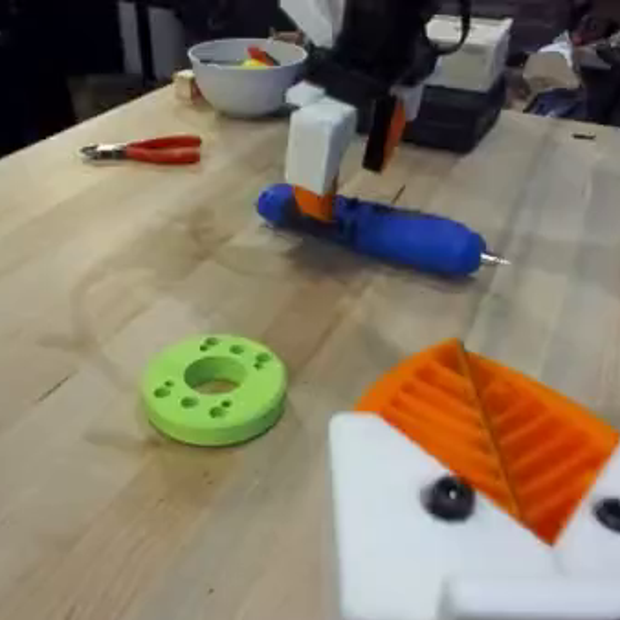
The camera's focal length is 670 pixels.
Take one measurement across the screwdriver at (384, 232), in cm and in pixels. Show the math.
True span ≈ 22.6 cm
Opposite edges: (257, 203), (507, 261)
Span in pixels = √((507 − 257)² + (261 − 203)²) = 257 px
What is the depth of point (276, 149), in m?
0.781
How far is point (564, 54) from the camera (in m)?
1.541
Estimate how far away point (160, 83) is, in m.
2.544
